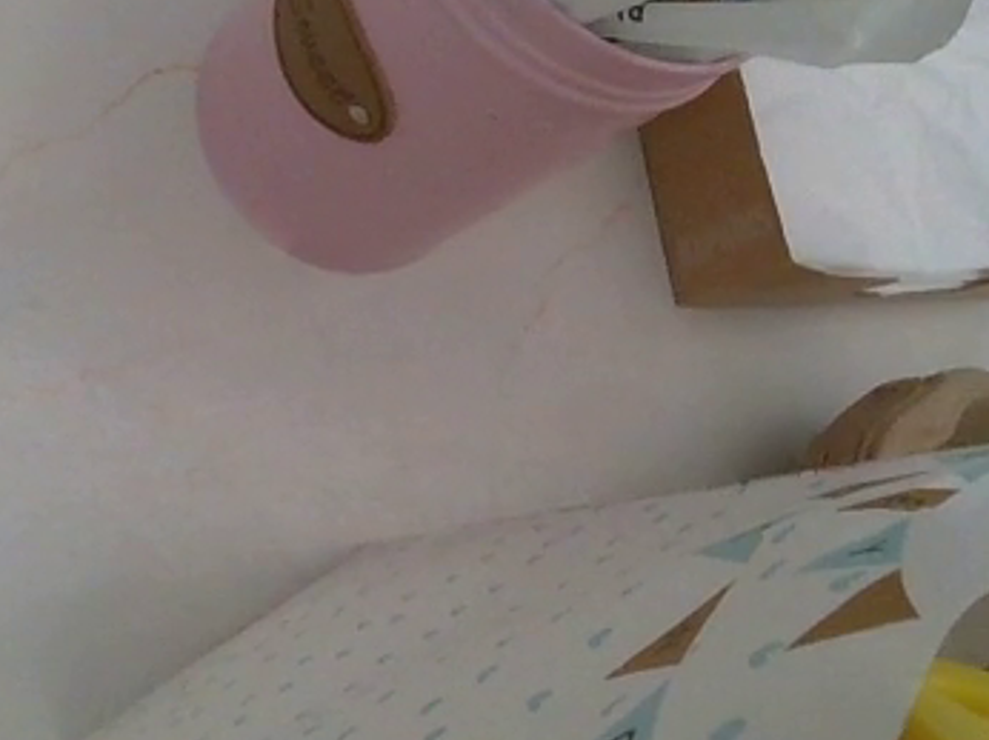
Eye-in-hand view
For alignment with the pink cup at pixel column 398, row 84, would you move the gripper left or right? Right.
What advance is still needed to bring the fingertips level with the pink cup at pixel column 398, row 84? ~0.199m.
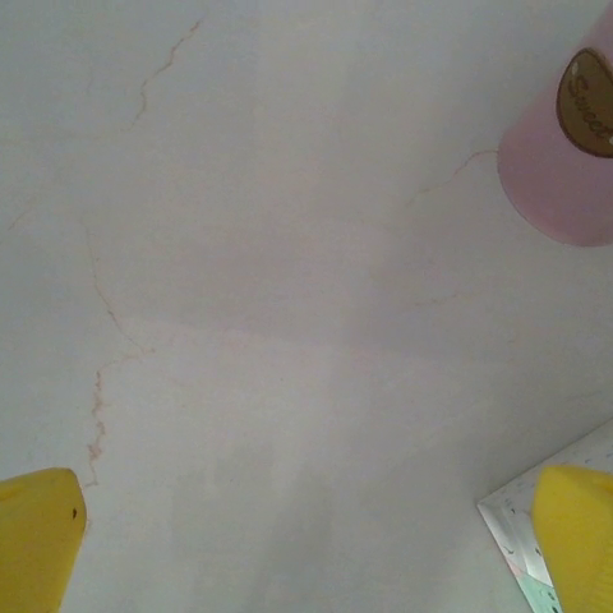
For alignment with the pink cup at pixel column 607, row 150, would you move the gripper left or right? Right.
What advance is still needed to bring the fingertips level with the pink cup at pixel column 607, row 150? ~0.188m.
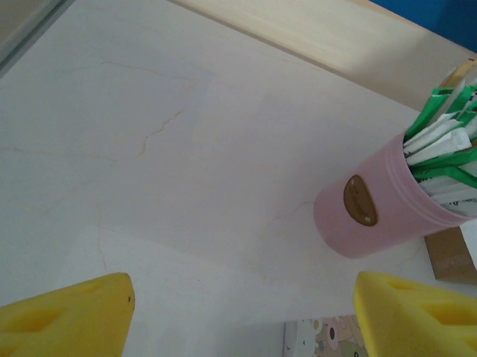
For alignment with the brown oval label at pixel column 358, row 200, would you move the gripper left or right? Right.
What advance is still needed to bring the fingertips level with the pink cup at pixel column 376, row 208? ~0.184m.
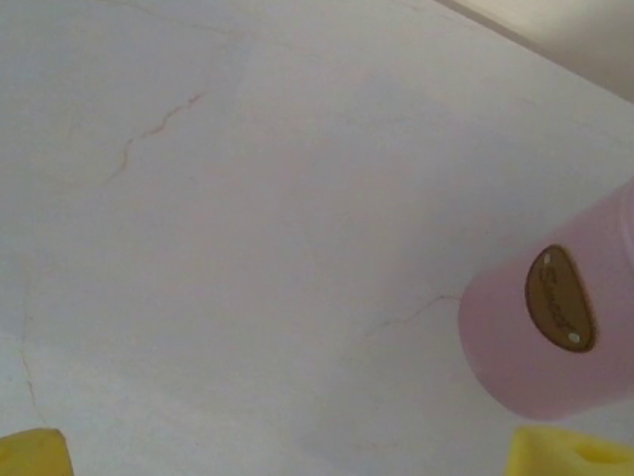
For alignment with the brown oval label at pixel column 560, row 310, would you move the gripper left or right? Right.
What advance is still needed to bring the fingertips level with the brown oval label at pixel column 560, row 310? ~0.192m.
